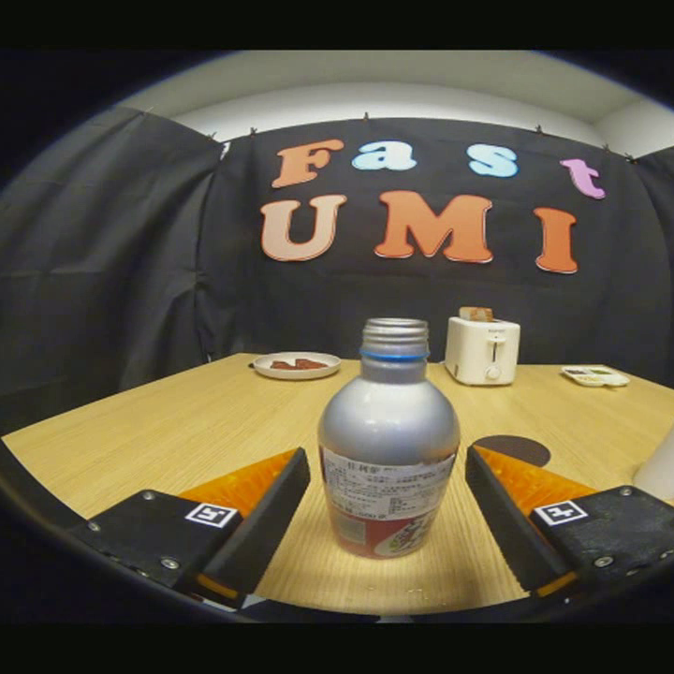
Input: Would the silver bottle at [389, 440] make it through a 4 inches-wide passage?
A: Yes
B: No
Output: A
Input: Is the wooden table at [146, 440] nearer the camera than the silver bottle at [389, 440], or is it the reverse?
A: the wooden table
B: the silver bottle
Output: B
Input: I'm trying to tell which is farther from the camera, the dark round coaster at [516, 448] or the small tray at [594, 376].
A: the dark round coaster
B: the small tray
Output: B
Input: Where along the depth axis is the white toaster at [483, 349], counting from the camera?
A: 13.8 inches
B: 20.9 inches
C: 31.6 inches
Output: B
